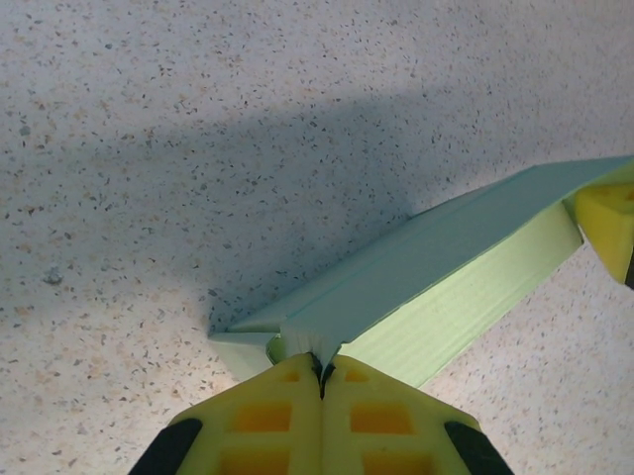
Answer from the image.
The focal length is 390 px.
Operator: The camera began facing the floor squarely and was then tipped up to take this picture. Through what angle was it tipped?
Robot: about 26 degrees
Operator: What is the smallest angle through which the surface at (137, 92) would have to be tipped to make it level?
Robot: about 0 degrees
